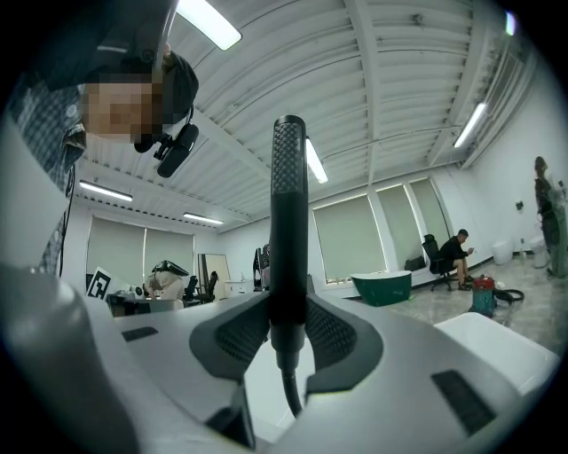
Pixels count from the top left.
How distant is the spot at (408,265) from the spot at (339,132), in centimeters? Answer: 329 cm
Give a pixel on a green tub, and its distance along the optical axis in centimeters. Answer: (381,289), 221 cm
